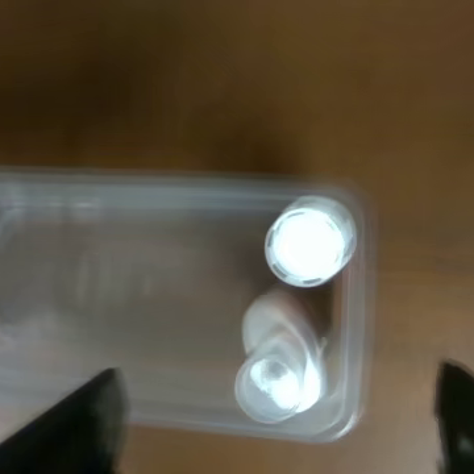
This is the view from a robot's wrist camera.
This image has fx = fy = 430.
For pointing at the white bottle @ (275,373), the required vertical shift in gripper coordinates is down.
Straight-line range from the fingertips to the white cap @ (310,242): 0.105 m.
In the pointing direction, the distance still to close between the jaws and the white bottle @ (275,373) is 0.087 m.
